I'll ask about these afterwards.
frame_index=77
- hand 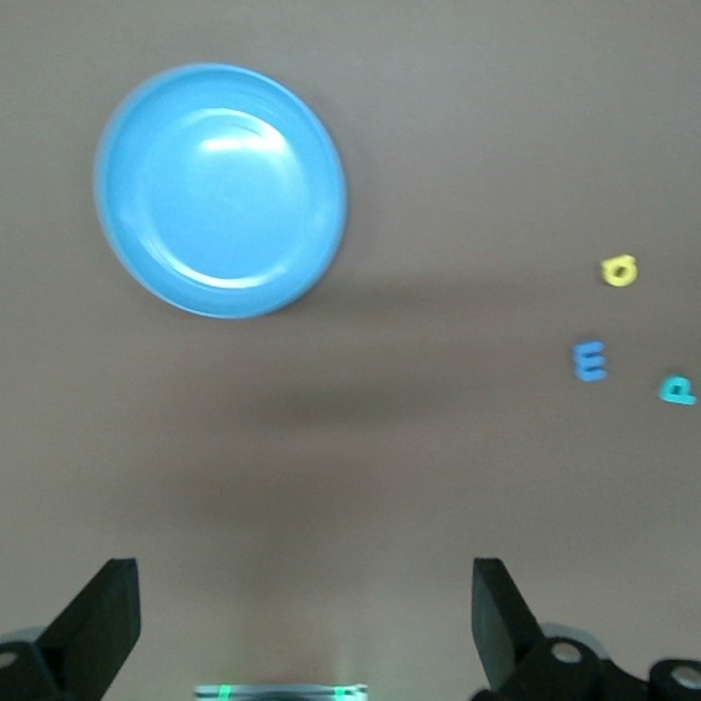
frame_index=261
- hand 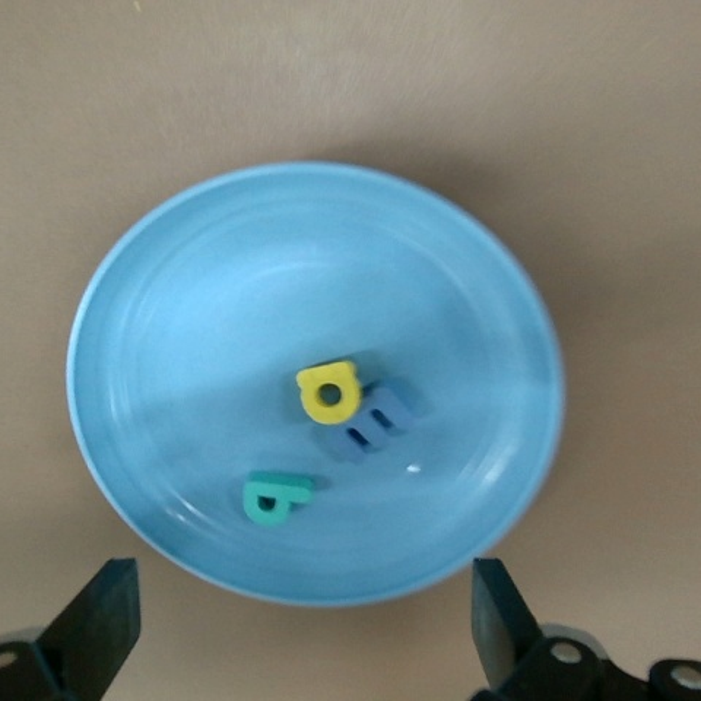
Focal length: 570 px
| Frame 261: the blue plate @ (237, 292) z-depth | 23 cm |
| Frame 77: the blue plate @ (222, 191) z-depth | 47 cm |
